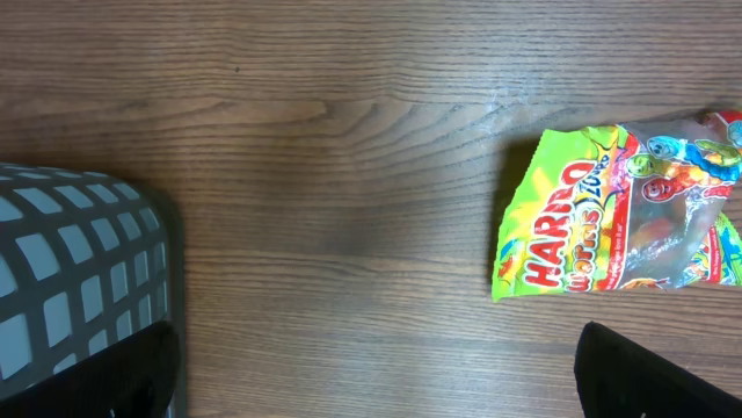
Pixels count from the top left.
the grey lattice plastic basket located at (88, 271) separation from fingertips: 7 in.
